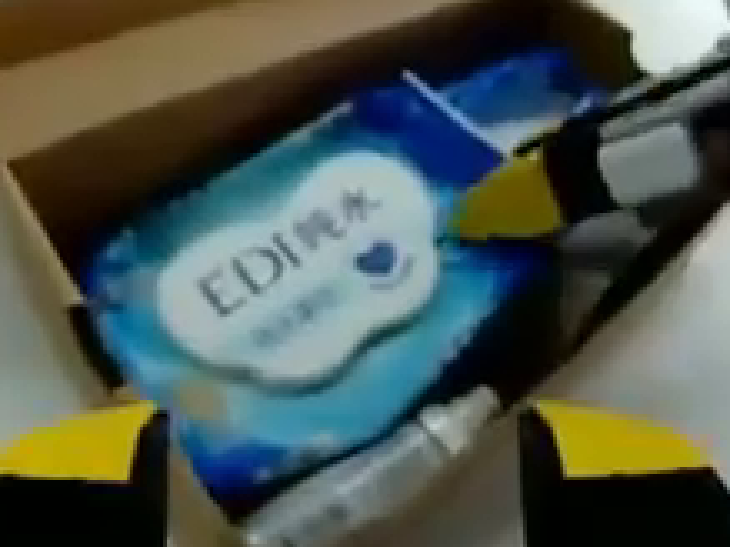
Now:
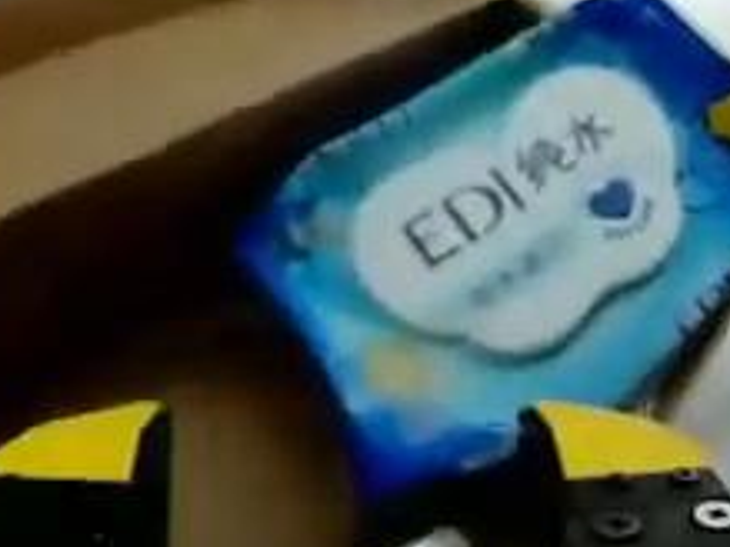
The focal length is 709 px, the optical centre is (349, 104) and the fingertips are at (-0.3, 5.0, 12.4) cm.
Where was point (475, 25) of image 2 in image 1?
[508, 1]
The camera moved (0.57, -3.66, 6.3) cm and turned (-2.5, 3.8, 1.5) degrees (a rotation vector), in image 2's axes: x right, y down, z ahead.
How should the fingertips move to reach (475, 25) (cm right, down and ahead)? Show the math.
Same point in image 1: (508, 1)
Lens distortion: small
Corrected for the turn = (508, 1) rotated by (2.5, -3.8, -1.5) degrees = (457, -33)
Shift in y = -33 - 25 = -58 px
Pixels from centre = -33 - 104 = -137 px
Depth = (focal length * move down - pixels from centre * move ahead) / shift = (709 * (-3.66) - (-137) * 6.3) / (-58) = (-2594.94 - (-863.1)) / (-58) = -1731.84 / (-58) = 29.9 cm
Right of the camera = (x - centre x) * depth / focal length = (475 - 349) * 29.9 / 709 = 5.3 cm
Down from the camera = (y - centre y) * depth / focal length = (25 - 104) * 29.9 / 709 = -3.3 cm
Offset = (right, down, depth) - fingertips = (5.3, -3.3, 29.9) - (-0.3, 5.0, 12.4) = (5.6, -8.3, 17.5) cm
If I closed now, would that point be between the fingertips? no
